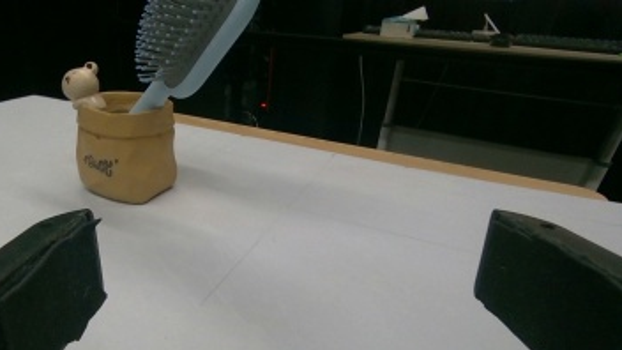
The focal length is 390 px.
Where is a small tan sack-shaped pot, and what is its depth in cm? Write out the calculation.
Location: (124, 140)
Edge pixels: (76, 147), (172, 147)
Apparent size = 172 - 76 = 96 px
Actual size ≈ 7.8 cm
Depth = focal length * actual size / apparent size = 390 * 7.8 / 96 = 31.7 cm
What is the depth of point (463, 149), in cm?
158.9
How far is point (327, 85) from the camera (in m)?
1.61
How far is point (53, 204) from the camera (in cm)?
31.7
